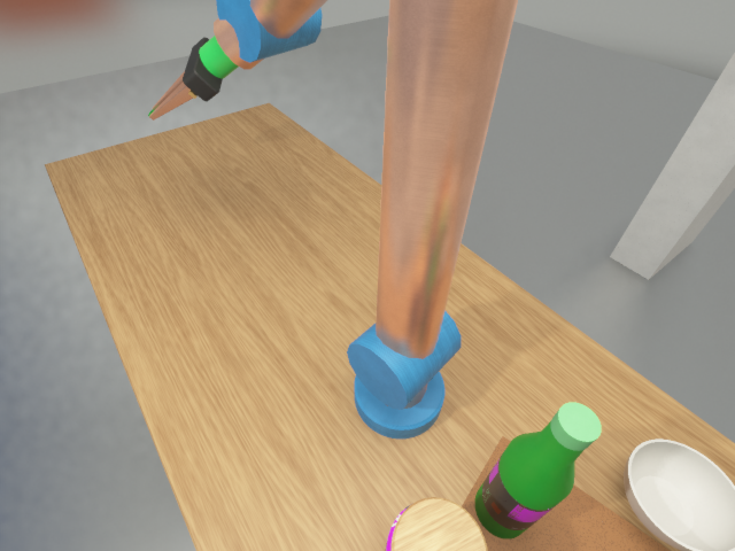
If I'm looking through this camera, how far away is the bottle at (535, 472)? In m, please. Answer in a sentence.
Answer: The bottle at (535, 472) is at a depth of 0.337 metres.
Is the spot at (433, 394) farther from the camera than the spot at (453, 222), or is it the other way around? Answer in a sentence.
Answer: Of the spot at (433, 394) and the spot at (453, 222), the more remote from the camera is the spot at (433, 394).
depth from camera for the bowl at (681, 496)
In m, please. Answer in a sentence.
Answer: The bowl at (681, 496) sits 0.471 metres from the camera.
